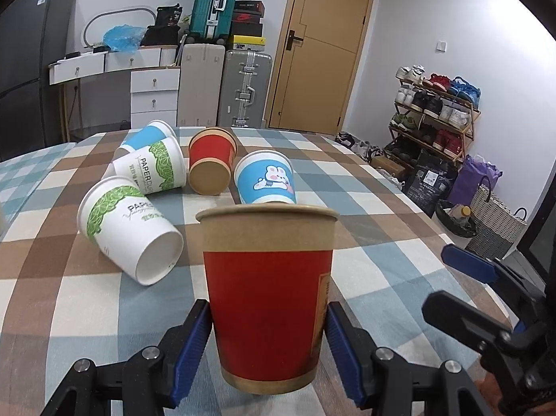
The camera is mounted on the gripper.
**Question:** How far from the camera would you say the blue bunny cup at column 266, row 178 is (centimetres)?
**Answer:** 27.7cm

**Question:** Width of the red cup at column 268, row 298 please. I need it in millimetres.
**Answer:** 55mm

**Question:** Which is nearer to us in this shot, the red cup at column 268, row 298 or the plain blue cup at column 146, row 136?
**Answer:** The red cup

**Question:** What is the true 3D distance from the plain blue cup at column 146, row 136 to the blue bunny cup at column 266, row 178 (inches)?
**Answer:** 9.1in

